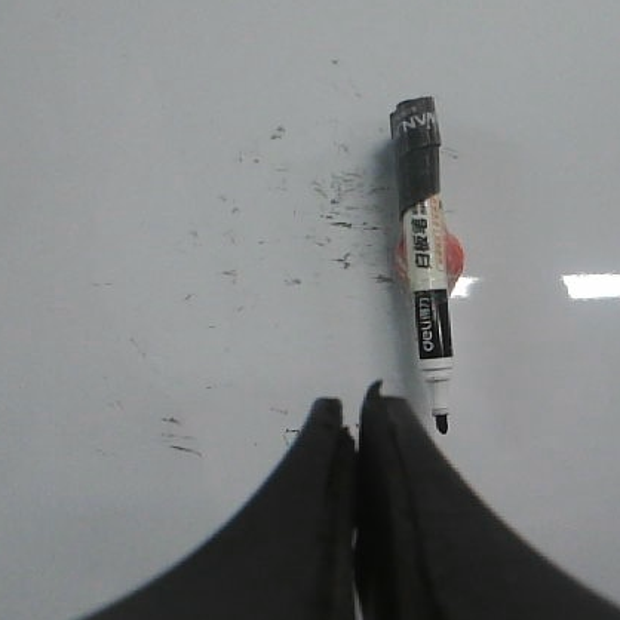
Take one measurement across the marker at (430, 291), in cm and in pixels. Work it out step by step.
Real span ≈ 13.9 cm
Edges: (414, 99), (443, 432)
Apparent span = sqrt((443 - 414)^2 + (432 - 99)^2) = 334 px
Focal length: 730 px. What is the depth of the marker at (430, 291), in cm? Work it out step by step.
Distance = focal length * real span / apparent span = 730 * 13.9 / 334 = 30.4 cm
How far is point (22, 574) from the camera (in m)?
0.32
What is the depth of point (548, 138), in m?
0.32
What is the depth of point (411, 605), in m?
0.07
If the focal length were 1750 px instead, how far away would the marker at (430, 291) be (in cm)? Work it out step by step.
Distance = focal length * real span / apparent span = 1750 * 13.9 / 334 = 72.8 cm
